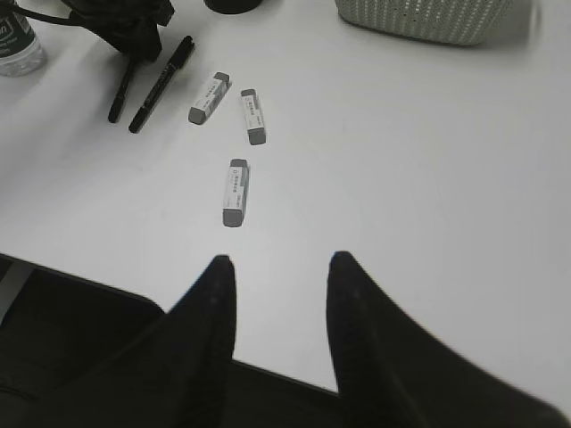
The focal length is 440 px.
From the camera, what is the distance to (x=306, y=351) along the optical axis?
30.6 cm

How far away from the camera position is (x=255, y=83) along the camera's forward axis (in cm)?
44.2

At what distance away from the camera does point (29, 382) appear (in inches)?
40.39

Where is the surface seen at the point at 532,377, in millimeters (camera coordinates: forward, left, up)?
(292, -162, -119)

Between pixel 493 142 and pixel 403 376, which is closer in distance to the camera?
pixel 403 376

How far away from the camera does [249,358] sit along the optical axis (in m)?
0.306

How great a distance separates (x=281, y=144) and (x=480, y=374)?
343 mm

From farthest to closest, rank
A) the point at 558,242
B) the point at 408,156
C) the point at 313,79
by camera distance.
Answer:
the point at 313,79
the point at 408,156
the point at 558,242

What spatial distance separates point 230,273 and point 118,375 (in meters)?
0.042

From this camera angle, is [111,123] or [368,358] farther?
[111,123]

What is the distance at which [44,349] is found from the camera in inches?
41.80

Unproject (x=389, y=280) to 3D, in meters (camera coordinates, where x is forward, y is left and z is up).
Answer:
(0.330, -0.077, -0.062)

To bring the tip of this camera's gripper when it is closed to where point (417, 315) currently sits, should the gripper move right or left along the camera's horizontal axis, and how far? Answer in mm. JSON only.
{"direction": "right", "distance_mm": 95}

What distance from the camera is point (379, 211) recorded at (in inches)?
14.18

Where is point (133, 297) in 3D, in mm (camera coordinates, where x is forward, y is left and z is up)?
(330, 116, -75)

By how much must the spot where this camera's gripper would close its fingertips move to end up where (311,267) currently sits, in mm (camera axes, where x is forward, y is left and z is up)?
(216, -20, -29)

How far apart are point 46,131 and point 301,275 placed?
281 mm

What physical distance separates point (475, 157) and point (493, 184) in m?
0.029

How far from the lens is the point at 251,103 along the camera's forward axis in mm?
415

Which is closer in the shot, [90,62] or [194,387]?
[194,387]

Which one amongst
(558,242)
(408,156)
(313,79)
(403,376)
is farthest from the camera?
(313,79)

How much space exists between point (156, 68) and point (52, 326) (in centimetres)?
89.4

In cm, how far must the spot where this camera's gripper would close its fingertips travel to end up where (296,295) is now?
21.1

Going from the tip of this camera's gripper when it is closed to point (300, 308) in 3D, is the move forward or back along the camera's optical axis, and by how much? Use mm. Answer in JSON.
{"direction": "forward", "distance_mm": 201}

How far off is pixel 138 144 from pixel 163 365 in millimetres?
364

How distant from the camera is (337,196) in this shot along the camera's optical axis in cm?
36.9

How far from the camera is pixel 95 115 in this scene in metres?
0.427
